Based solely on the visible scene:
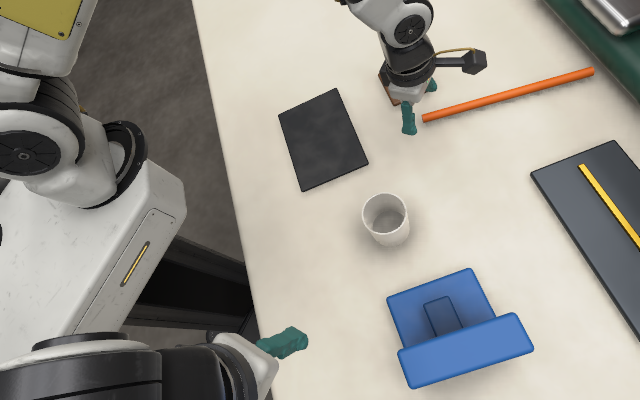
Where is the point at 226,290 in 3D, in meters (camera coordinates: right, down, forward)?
(-0.287, 0.278, 1.090)

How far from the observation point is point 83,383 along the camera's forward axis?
0.131 metres

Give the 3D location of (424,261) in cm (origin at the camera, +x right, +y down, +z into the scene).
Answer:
(16.8, 9.9, 57.3)

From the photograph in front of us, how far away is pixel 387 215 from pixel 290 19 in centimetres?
57.2

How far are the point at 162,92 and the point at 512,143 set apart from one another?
2.170 m

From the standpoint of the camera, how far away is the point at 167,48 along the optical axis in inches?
93.56

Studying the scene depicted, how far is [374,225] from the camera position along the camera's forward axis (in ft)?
2.002

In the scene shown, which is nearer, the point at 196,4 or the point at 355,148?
the point at 355,148

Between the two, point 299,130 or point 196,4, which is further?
point 196,4

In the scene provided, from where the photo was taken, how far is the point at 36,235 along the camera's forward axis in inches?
17.90

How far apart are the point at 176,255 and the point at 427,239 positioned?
59.4 centimetres

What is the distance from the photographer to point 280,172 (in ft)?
2.361

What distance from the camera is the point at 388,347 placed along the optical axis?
543 mm

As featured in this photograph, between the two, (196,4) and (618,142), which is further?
(196,4)

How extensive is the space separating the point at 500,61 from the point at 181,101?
1.920 meters

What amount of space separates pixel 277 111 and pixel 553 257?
0.578 m

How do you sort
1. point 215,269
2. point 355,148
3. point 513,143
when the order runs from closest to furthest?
point 513,143, point 355,148, point 215,269

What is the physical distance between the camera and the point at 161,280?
0.842 meters

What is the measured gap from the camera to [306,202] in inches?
26.64

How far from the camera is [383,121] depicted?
690 mm

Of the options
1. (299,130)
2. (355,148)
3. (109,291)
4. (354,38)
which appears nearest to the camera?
(109,291)

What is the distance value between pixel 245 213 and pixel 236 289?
51.4 cm

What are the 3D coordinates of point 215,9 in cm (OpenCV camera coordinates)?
(-28.8, -52.6, 98.1)
